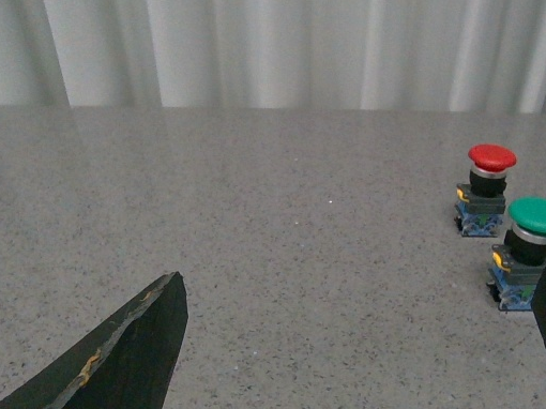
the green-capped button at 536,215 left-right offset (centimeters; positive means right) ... 14
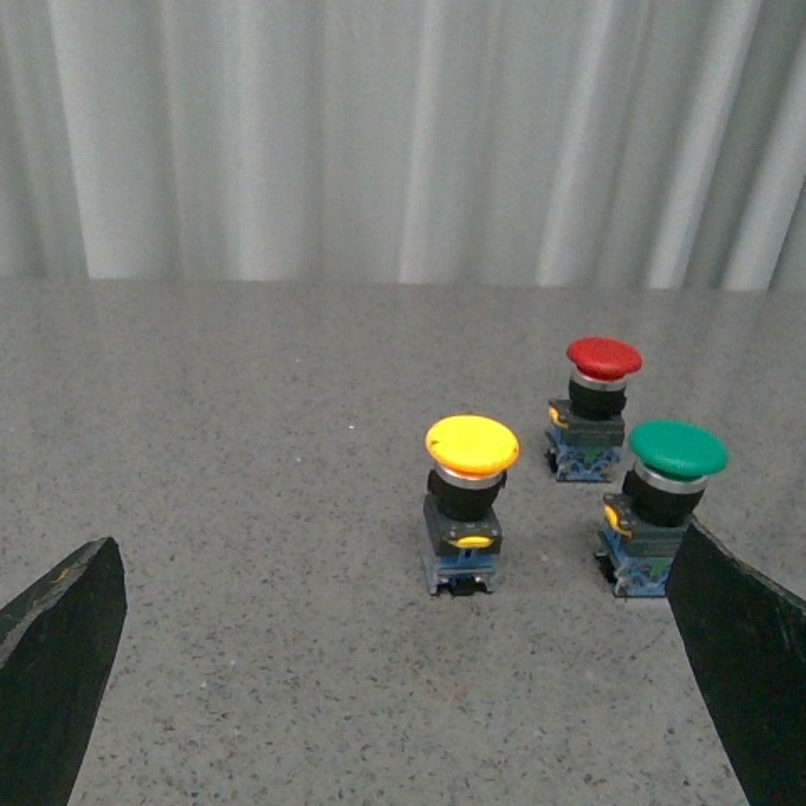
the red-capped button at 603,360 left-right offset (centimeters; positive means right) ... 14
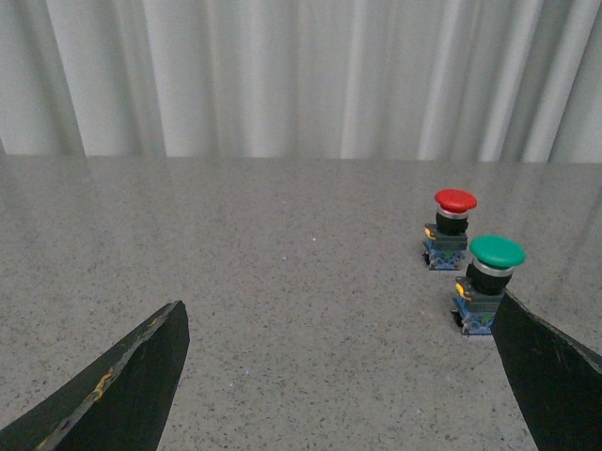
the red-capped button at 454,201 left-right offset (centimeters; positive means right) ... 14
